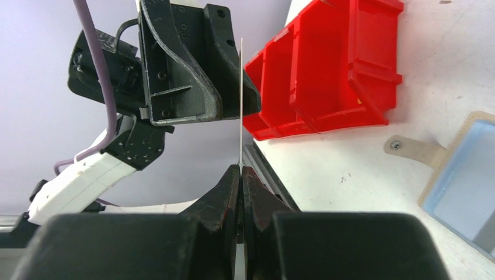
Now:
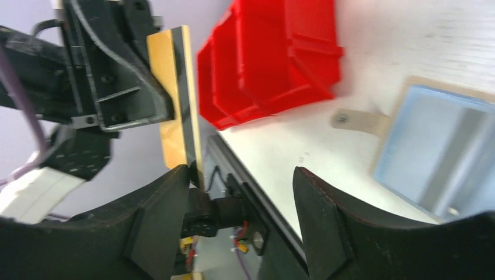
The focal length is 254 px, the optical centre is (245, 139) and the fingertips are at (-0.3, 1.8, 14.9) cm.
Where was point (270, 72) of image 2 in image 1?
[321, 91]
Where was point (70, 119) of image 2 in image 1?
[138, 110]
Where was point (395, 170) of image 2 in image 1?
[450, 204]
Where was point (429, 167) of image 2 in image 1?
[491, 207]
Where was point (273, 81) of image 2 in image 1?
[323, 100]
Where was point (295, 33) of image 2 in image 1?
[357, 58]
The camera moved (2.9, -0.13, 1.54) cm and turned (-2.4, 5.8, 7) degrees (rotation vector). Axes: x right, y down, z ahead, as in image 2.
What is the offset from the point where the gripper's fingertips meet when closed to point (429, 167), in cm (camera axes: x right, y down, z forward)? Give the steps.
Same point in image 1: (491, 207)
Lens distortion: small
Corrected for the turn = (491, 207) rotated by (2.4, -5.8, -7) degrees = (449, 164)
Parallax in x = 449 - 429 = 20 px
Pixels from centre = 449 - 245 = 204 px
Depth = (focal length * move right - pixels from centre * move ahead) / parallax = (254 * 2.9 - 204 * 1.54) / 20 = (736.6 - 314.16) / 20 = 422.44 / 20 = 21.1 cm
Right of the camera ~ 15.5 cm
Down from the camera ~ 2.3 cm
From the fingertips = (right, down, depth) - fingertips = (15.5, 2.3, 21.1) - (-0.3, 1.8, 14.9) = (15.8, 0.5, 6.2) cm
Is that point where the fingertips would close? no
